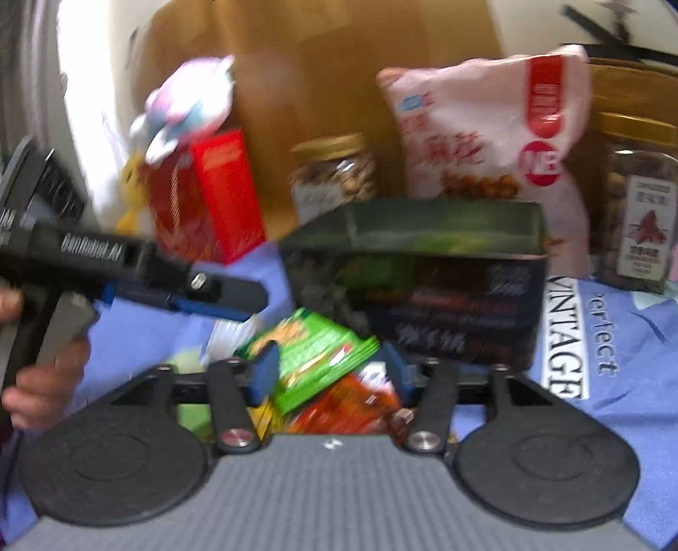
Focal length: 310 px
> Is the surface at (x=331, y=402) set back farther from the camera than the surface at (x=143, y=165)? Answer yes or no.
no
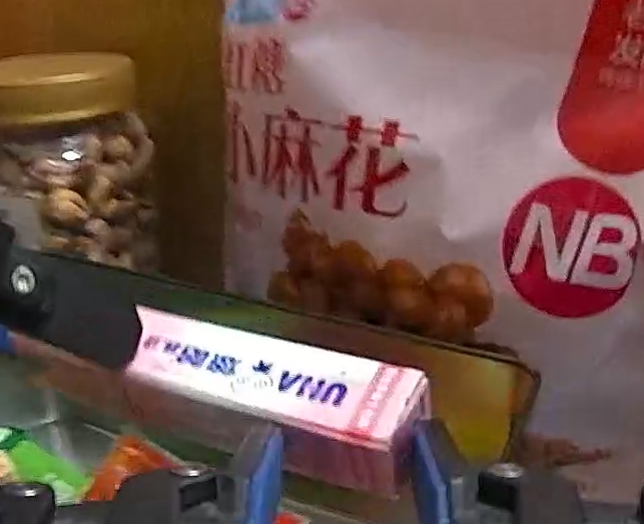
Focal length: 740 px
> Is the surface at (x=84, y=515) set back farther from the camera than the surface at (x=12, y=80)? Answer yes or no.
no
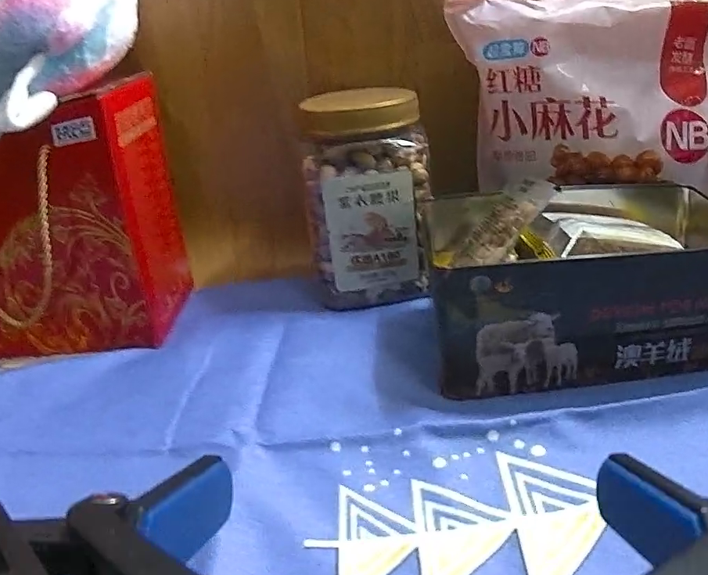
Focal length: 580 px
> Is the surface at (x=70, y=420) set back farther from the camera than the surface at (x=461, y=170)? Answer yes or no.
no
